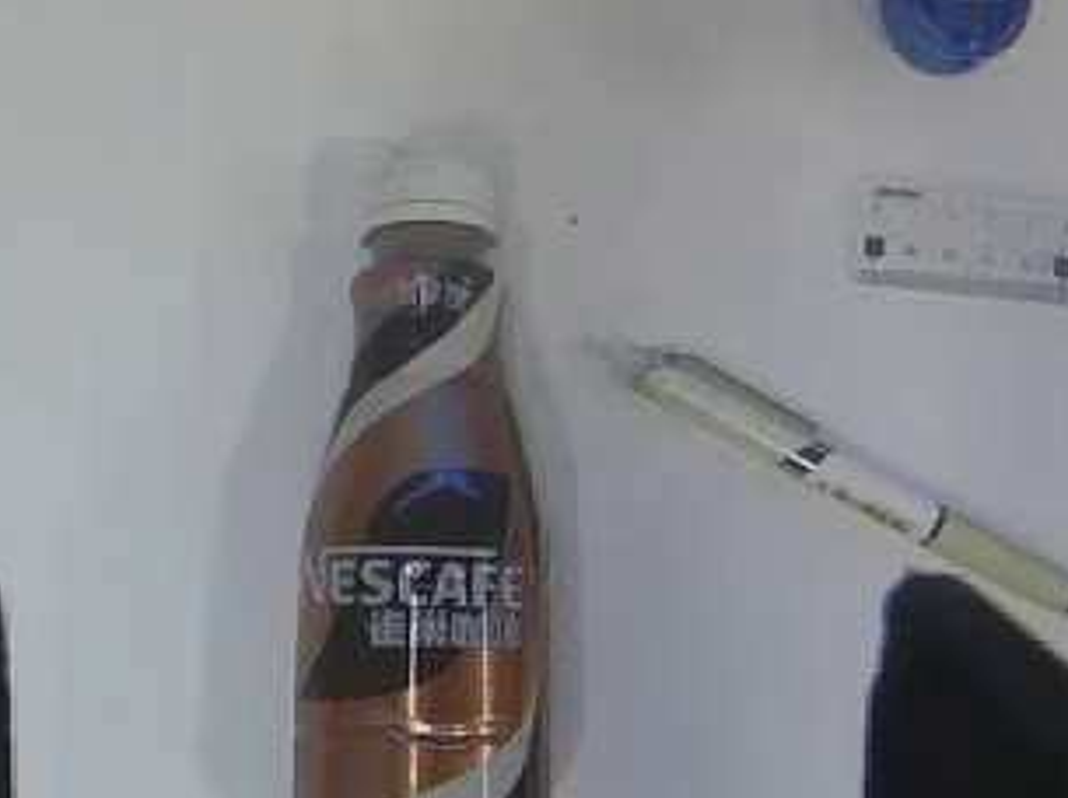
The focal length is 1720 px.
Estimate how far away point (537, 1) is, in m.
0.460
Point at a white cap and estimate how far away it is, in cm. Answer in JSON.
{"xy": [428, 183], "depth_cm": 41.3}
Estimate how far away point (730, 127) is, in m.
0.459
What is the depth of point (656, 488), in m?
0.439
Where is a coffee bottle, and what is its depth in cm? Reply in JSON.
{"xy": [421, 768], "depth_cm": 36.4}
